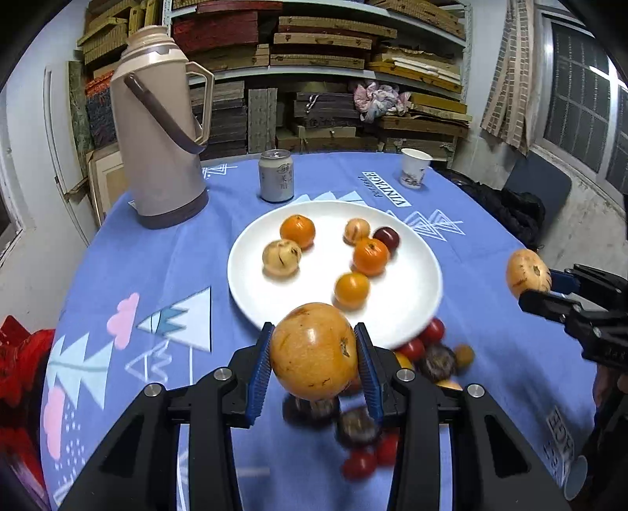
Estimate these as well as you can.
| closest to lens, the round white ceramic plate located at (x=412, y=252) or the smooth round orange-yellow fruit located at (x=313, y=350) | smooth round orange-yellow fruit |
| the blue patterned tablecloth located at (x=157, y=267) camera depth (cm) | 30.7 |
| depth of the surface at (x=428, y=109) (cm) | 114.4 |
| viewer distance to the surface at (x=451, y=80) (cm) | 104.0 |
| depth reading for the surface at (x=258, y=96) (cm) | 105.9 |
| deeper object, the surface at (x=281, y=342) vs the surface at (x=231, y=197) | surface at (x=231, y=197) |
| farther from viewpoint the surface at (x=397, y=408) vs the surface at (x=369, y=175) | surface at (x=369, y=175) |
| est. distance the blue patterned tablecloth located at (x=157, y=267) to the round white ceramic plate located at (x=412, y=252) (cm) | 37.3 |
